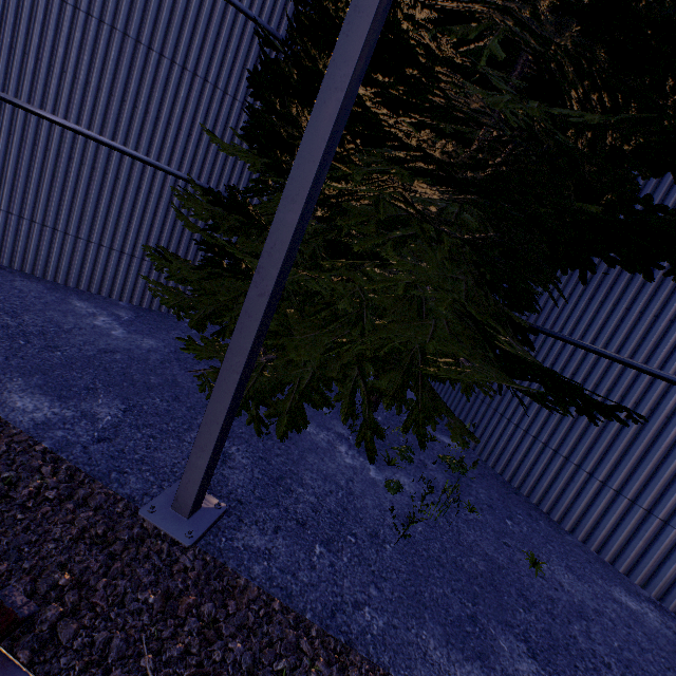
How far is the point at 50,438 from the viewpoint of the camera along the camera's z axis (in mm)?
3094

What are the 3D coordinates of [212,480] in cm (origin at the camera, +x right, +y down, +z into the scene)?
(-126, 143, 341)

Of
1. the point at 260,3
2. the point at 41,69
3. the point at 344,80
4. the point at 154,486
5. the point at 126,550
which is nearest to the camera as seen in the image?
the point at 344,80

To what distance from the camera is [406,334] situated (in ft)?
14.3

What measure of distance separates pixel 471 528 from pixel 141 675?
393 cm

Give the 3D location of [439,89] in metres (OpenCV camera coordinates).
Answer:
(1.22, -2.98, 4.04)

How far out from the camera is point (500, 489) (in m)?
5.84

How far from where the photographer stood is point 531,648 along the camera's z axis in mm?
3061

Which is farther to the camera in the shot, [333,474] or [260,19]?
[260,19]

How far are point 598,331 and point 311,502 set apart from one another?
5403 millimetres

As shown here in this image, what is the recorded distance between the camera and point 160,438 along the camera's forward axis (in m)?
3.67

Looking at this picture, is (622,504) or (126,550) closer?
(126,550)

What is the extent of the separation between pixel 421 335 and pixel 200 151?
5.67 meters

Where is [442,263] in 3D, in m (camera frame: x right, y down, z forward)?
(1.41, -1.01, 4.57)

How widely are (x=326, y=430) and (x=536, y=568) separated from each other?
315cm

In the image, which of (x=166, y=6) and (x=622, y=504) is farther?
(x=166, y=6)

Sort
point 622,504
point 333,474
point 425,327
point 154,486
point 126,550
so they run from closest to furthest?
1. point 126,550
2. point 154,486
3. point 333,474
4. point 425,327
5. point 622,504

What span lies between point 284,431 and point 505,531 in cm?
341

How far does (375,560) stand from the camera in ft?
10.8

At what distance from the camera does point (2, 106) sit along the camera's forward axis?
18.6 feet

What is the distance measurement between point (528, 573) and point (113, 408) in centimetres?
522

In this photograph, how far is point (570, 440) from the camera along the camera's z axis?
5.63 m

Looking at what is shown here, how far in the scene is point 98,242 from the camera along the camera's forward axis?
6.55 m
